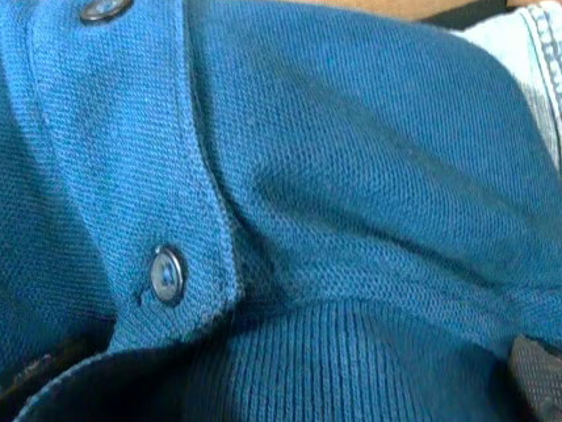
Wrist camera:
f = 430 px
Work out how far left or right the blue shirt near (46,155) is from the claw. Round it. 2 inches to the left.
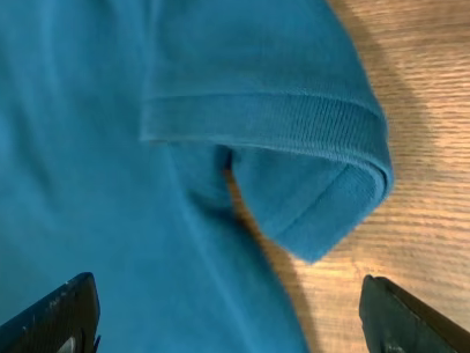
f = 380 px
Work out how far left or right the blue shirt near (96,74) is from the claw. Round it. 3 inches to the left.
